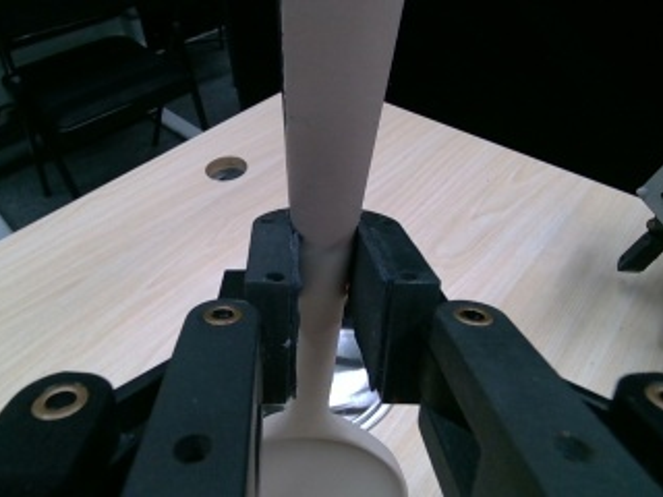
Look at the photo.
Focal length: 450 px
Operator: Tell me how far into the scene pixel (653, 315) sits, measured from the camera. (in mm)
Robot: 394 millimeters
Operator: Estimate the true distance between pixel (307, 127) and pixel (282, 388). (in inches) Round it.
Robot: 2 inches
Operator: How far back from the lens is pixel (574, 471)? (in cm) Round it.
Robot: 5 centimeters
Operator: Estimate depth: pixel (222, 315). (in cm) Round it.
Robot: 7 centimeters
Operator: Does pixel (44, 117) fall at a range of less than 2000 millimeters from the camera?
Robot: yes
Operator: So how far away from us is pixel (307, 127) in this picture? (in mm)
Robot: 78 millimeters
